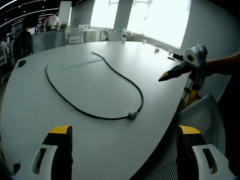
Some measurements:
Input: Measure how much further back point [152, 22] is relative to the gland at [132, 115]. Measure in m.
Output: 1.82 metres.
Input: Measure how much further back point [111, 7] is relative to point [163, 101]. Measure in m.
Output: 2.43 metres.
Input: Measure how much further back point [76, 43] is relative to point [76, 58]. Measure in m.
Output: 2.18 metres.
